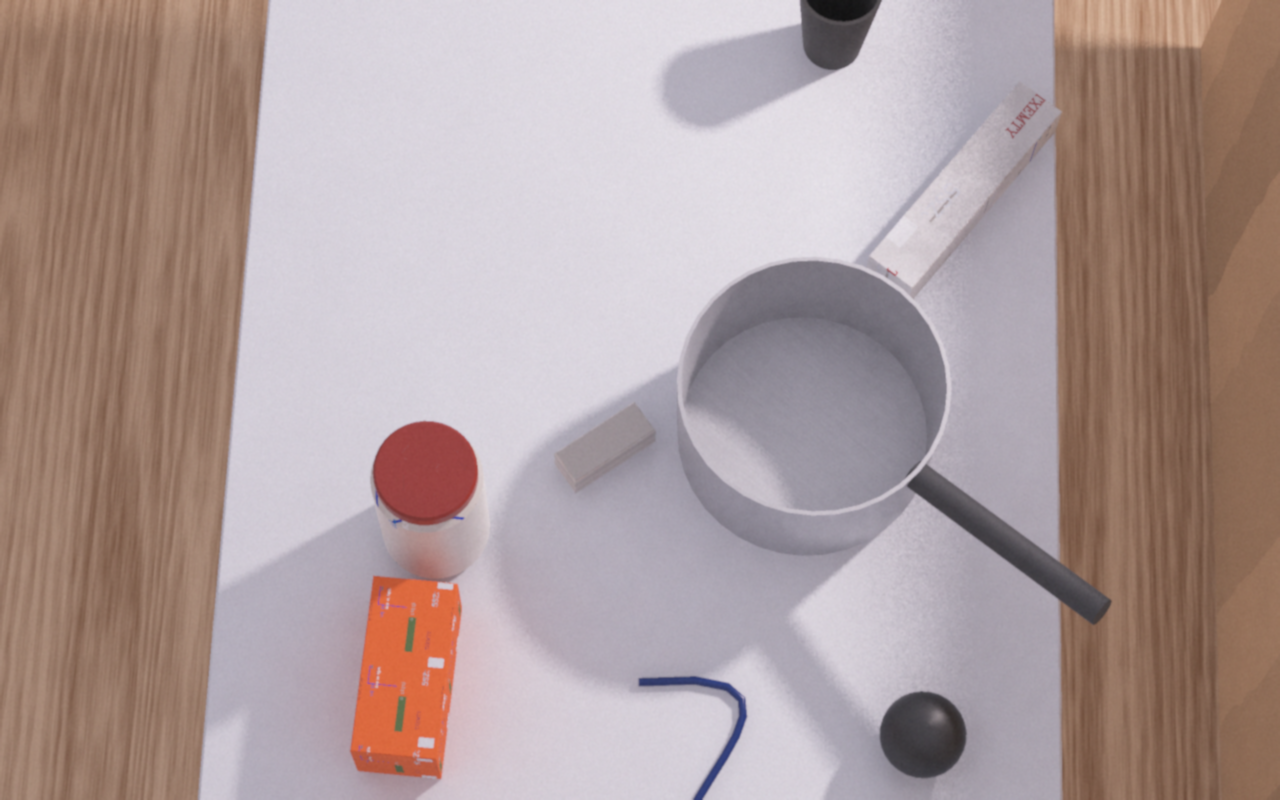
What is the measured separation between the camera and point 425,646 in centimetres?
209.1

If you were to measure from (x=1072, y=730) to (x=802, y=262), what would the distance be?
3.079 ft

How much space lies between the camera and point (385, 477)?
2.051m

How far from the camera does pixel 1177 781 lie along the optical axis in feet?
9.515

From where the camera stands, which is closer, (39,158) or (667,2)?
(667,2)

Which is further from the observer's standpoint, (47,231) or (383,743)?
(47,231)

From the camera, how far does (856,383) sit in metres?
2.230

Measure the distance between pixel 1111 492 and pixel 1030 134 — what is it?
32.22 inches

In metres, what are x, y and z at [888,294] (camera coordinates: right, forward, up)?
(0.185, 2.154, 0.078)

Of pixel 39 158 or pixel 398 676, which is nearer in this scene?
pixel 398 676

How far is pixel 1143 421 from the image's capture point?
3.025m

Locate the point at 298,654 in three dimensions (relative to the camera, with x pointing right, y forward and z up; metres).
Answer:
(-0.254, 2.159, -0.190)

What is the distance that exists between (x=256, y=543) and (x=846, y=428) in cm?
45.7

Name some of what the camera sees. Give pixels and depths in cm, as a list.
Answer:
- block [605,447]: 218.5 cm
- ball [923,734]: 208.1 cm

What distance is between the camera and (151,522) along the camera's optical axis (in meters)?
2.976

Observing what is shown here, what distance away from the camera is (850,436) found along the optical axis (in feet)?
7.270

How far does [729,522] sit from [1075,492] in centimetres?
91.0

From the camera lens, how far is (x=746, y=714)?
7.030ft
